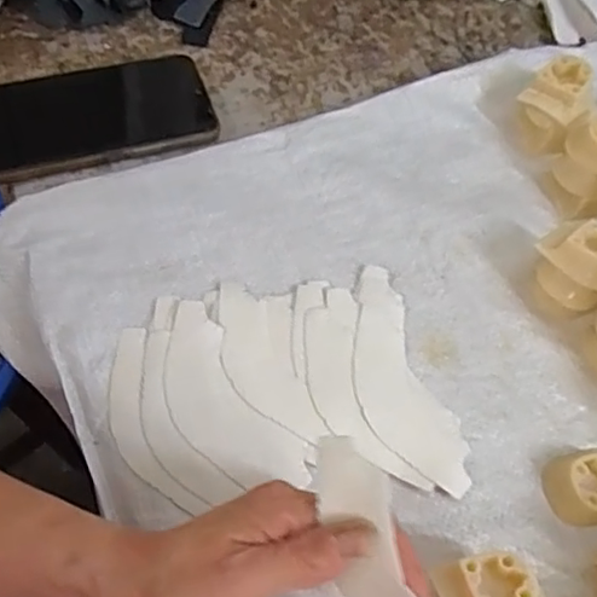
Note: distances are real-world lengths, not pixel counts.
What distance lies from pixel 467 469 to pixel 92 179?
284 millimetres

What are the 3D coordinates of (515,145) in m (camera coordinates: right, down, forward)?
(0.150, -0.106, 0.513)

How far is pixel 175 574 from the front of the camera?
26.2 cm

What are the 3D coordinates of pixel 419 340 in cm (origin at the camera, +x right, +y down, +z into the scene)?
(7.1, 2.6, 42.3)

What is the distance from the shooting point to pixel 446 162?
490mm

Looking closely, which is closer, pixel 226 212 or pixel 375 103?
pixel 226 212

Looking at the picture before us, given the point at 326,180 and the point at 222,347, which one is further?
the point at 326,180

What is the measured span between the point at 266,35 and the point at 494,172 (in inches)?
7.74

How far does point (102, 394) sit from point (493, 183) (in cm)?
29.6

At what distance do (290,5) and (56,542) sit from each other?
43.7 cm

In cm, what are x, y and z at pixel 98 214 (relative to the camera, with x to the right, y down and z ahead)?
(-12.6, -5.2, 42.8)

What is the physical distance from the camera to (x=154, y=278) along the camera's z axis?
0.41m

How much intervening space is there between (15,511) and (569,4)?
21.55 inches

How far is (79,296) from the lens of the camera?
40.0 cm

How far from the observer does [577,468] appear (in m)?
0.38

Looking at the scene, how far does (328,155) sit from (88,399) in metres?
0.23

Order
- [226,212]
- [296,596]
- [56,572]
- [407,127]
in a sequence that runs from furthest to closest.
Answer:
[407,127], [226,212], [296,596], [56,572]

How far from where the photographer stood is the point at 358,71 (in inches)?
20.81

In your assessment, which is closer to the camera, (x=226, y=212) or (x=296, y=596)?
(x=296, y=596)

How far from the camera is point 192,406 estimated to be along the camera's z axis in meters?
0.38

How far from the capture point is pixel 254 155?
468 millimetres

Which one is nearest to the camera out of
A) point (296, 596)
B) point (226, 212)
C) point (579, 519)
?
point (296, 596)

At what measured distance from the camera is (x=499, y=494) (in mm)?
382
